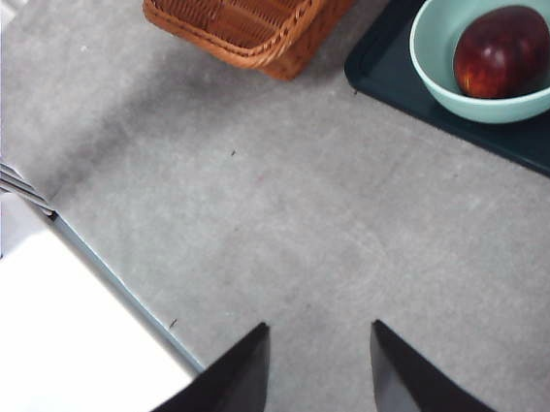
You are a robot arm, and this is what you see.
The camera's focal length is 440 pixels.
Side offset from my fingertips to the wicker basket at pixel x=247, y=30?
Left 0.07 metres.

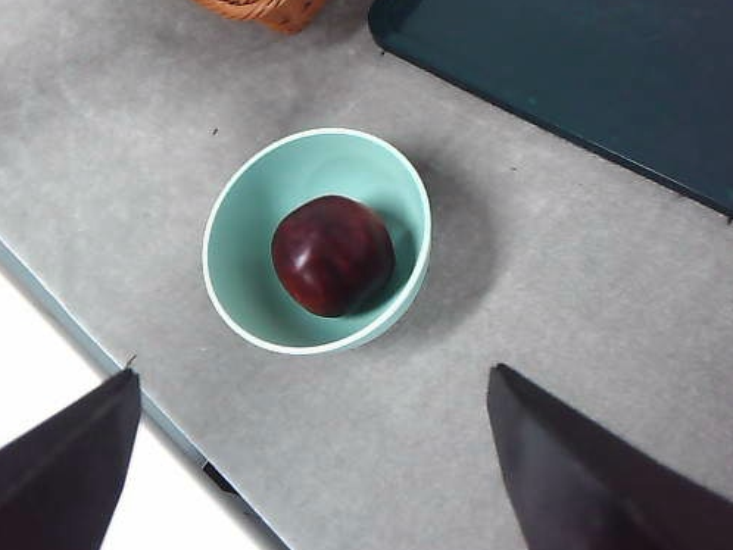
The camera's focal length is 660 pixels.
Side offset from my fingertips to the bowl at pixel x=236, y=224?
Left 0.04 metres.

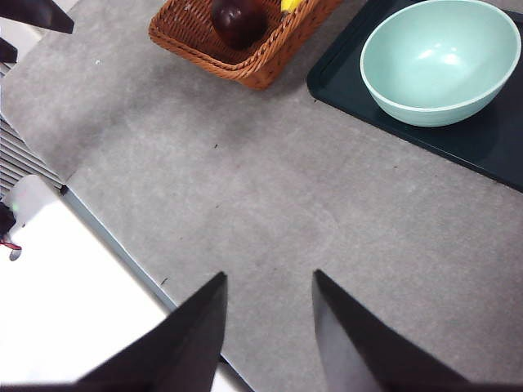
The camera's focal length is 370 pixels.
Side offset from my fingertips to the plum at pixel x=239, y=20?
Left 0.03 metres.

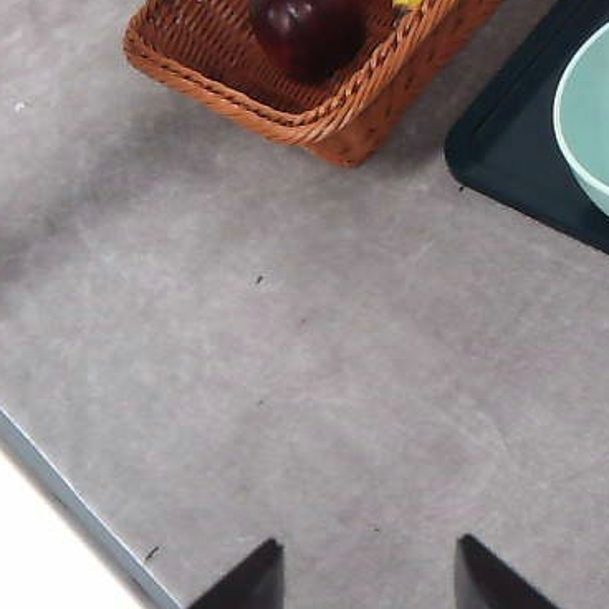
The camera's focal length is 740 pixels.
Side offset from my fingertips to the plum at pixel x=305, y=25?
Left 0.03 metres.

